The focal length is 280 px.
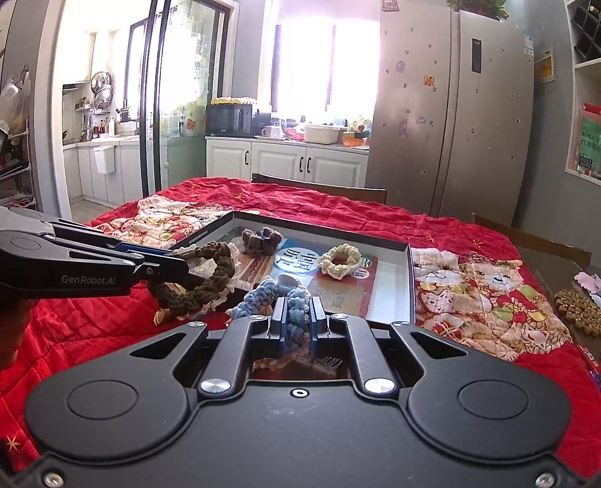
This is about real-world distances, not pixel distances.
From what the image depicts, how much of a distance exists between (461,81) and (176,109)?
1967 mm

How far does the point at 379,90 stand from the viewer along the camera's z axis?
1275 millimetres

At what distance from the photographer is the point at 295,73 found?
2168 millimetres

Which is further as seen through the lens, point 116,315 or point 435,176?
point 435,176

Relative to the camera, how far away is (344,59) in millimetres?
1977

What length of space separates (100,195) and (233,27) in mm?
2378

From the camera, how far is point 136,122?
9.230 ft

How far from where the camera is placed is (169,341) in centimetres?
7.5

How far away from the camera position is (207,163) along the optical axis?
7.346 ft

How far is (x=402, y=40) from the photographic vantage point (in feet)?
3.674

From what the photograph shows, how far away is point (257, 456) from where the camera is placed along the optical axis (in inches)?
1.42

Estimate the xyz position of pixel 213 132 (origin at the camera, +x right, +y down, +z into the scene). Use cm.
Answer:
(-71.6, -87.2, 215.5)

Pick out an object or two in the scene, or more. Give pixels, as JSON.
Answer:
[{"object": "light blue braided ring", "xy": [297, 300]}]

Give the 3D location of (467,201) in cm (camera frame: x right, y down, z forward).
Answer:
(90.5, -18.9, 130.3)

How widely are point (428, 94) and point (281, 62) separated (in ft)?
4.994

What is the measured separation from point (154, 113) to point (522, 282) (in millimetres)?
2150

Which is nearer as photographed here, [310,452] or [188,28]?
[310,452]

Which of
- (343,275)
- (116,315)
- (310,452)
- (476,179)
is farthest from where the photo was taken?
(476,179)
